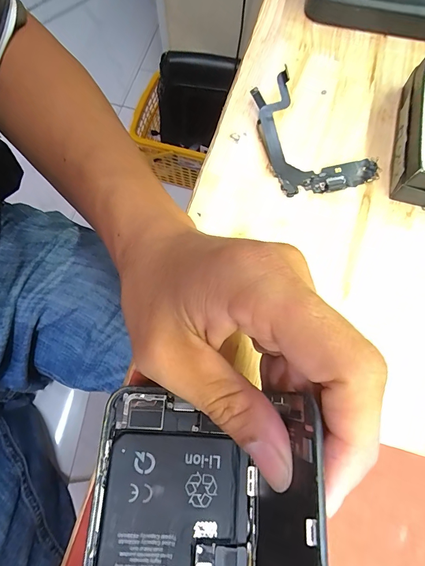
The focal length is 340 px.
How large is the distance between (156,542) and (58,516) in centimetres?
30.6

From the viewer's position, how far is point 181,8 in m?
0.939

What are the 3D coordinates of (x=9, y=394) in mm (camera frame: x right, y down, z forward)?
(-232, 128, 386)

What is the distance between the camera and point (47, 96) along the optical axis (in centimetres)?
21.2

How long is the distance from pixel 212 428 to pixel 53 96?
0.717 feet

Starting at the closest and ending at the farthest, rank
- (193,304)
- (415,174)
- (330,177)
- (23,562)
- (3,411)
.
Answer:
1. (193,304)
2. (415,174)
3. (330,177)
4. (23,562)
5. (3,411)

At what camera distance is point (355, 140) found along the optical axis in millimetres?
236

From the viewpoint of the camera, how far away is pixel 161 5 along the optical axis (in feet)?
2.611

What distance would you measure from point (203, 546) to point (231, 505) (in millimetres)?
21

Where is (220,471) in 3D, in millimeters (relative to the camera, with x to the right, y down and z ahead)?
(4, 90, 161)

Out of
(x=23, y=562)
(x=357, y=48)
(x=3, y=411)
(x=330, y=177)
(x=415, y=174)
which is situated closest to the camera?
(x=415, y=174)

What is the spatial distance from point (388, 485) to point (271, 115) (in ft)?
0.749

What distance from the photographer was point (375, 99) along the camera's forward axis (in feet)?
0.804

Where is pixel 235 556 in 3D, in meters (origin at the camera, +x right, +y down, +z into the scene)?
(0.011, 0.123, 0.152)

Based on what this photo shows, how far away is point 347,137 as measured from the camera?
0.237 metres

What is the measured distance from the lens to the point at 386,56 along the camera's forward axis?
0.817ft

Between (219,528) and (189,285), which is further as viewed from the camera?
(219,528)

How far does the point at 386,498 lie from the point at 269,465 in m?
0.092

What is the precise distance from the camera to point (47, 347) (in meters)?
0.354

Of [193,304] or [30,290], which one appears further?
[30,290]

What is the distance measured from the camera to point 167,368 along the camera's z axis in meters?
0.123

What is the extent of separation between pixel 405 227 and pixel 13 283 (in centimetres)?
33.7

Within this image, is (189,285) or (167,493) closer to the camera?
(189,285)
